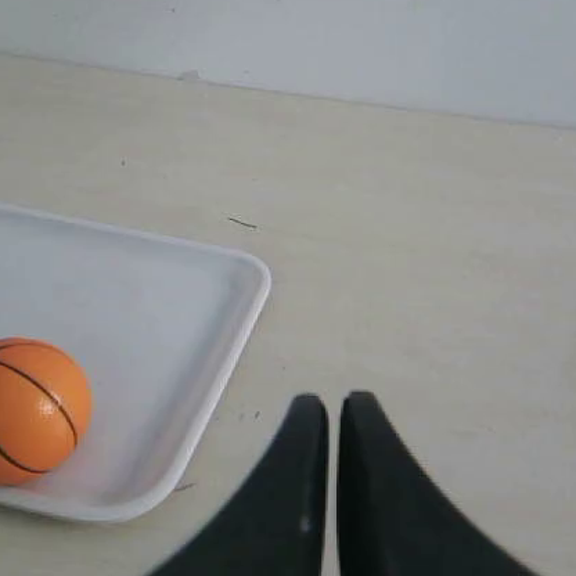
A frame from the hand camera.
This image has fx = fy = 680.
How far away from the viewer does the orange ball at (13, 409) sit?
27.2 cm.
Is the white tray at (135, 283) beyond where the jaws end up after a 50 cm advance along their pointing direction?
No.
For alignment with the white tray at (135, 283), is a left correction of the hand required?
Yes.
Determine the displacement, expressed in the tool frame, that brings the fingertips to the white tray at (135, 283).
12.0 cm to the left, then 8.6 cm down, then 28.5 cm forward.
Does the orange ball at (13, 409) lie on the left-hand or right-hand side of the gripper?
Left.
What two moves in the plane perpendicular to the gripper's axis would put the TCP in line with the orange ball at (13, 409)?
12.6 cm to the left, then 7.8 cm down.
